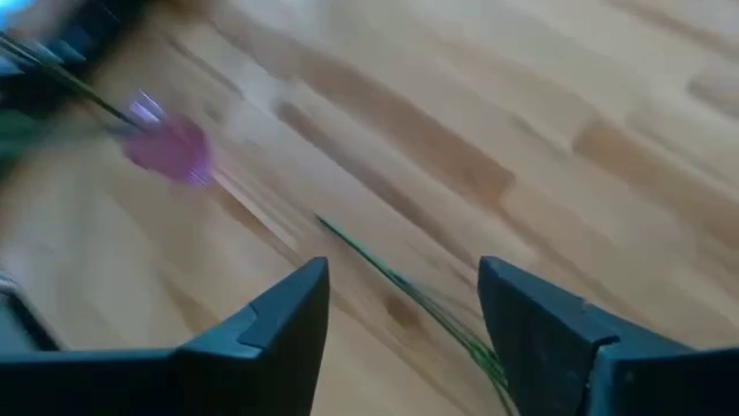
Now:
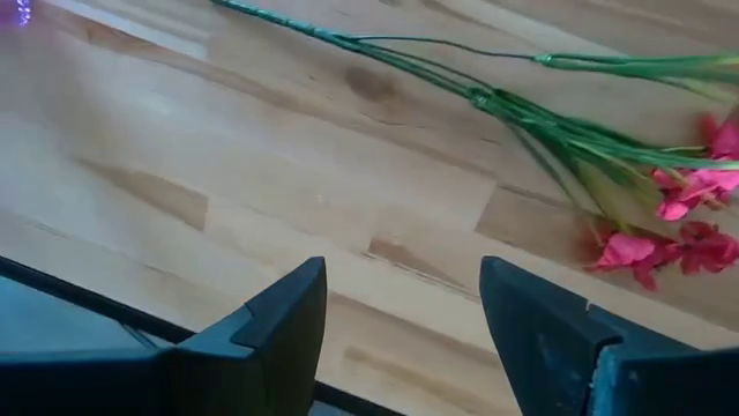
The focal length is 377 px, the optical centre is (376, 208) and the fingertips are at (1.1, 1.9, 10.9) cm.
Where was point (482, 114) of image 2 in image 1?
[475, 365]
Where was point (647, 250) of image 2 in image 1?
out of view
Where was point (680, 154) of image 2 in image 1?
out of view
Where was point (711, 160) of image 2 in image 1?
out of view
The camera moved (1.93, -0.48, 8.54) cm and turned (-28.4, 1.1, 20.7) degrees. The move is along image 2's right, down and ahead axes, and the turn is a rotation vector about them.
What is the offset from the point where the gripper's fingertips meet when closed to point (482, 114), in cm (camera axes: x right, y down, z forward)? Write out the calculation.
Match in image 1: (475, 365)
Lens distortion: small, but the parallax is too slight for a reliable depth
Estimated depth ≈ 23.2 cm
Right of the camera = (x − centre x) × depth / focal length = (482 − 376) × 23.2 / 377 = 6.5 cm
Down from the camera = (y − centre y) × depth / focal length = (114 − 208) × 23.2 / 377 = -5.8 cm
From the fingertips = (right, down, depth) − fingertips = (6.5, -5.8, 23.2) − (1.1, 1.9, 10.9) = (5.4, -7.7, 12.3) cm
If I closed now, would that point be between the fingertips? no
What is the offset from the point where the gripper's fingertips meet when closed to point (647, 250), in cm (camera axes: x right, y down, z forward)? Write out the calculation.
Match in image 1: out of view, so can't triangulate
Estimated depth ≈ 22.4 cm
Right of the camera ≈ 16.3 cm
Down from the camera ≈ 2.5 cm
From the fingertips = (right, down, depth) − fingertips = (16.3, 2.5, 22.4) − (1.1, 1.9, 10.9) = (15.2, 0.6, 11.5) cm
If I closed now, would that point be between the fingertips? no
